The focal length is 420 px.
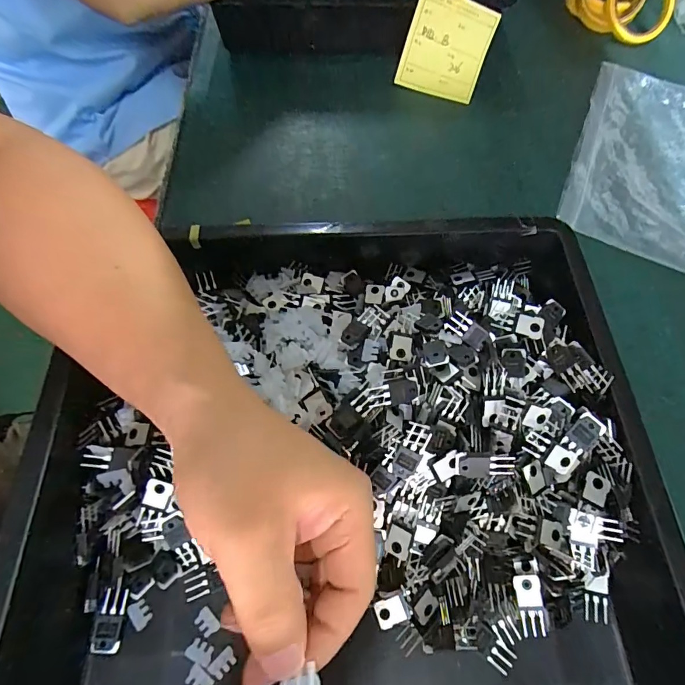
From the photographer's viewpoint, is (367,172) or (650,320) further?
(367,172)

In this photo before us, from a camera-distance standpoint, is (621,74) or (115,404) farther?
(621,74)

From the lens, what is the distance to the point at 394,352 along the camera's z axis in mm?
285

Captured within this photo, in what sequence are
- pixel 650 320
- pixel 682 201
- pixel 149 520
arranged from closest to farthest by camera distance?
pixel 149 520, pixel 650 320, pixel 682 201

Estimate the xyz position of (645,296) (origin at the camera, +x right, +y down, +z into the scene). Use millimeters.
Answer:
(290, -43, 362)

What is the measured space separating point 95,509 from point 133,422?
0.182ft

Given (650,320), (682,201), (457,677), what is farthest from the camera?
(682,201)

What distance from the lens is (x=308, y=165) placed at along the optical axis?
17.94 inches

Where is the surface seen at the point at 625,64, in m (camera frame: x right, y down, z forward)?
(0.384, -0.373, 0.515)

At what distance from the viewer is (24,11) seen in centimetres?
56.2

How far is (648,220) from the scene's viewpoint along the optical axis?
0.393 meters

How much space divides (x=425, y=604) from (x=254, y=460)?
0.487 feet

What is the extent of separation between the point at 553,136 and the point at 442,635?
0.511 meters

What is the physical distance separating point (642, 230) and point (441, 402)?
31.2cm

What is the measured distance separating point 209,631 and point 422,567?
14.1cm

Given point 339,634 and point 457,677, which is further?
point 457,677

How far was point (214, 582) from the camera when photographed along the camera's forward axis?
0.927 ft

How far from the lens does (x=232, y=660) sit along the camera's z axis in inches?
10.41

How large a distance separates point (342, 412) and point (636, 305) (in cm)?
30.3

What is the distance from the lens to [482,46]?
19.23 inches

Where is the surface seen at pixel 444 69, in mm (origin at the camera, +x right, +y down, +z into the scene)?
(132, -341, 507)

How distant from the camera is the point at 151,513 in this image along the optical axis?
287mm

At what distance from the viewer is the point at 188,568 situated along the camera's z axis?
0.286m
